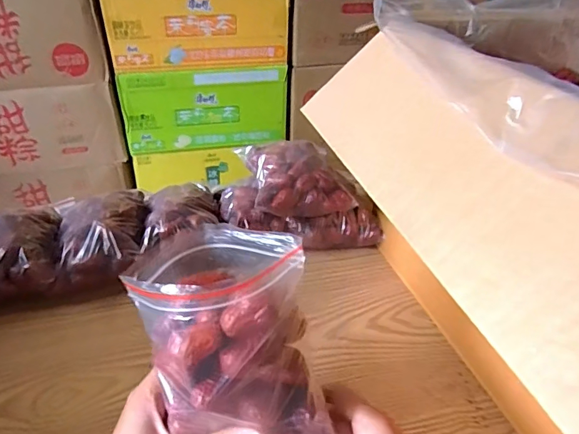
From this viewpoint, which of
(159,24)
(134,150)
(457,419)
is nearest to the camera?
(457,419)

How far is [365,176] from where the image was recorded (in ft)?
1.269

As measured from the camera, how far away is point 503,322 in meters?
0.247

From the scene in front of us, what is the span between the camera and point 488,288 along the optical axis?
26.3cm

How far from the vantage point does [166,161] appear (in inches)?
45.64

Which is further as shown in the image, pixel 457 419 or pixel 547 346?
pixel 457 419

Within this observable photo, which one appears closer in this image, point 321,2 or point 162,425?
point 162,425

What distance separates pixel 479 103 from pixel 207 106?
882mm

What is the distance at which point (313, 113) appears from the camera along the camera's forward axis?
19.93 inches

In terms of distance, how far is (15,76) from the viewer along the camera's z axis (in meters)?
0.952

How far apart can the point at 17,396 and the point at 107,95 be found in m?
0.783

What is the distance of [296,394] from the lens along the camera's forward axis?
0.886 feet

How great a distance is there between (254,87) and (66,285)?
0.748 meters

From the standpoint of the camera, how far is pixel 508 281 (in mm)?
257

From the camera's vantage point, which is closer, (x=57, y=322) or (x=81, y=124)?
(x=57, y=322)

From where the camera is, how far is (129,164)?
3.734 ft

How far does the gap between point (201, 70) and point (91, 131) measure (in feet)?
0.977

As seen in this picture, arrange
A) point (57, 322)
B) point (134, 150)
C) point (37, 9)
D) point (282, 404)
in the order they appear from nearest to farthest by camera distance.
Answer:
1. point (282, 404)
2. point (57, 322)
3. point (37, 9)
4. point (134, 150)

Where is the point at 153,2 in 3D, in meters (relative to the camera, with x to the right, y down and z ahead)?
(-0.292, -0.461, 0.962)

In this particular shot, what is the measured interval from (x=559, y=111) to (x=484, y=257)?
0.341 ft

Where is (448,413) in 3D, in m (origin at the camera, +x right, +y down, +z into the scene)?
(0.146, 0.180, 0.412)

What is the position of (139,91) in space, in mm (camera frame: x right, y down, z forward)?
(-349, -291, 1039)

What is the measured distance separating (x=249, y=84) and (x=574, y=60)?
71.2cm
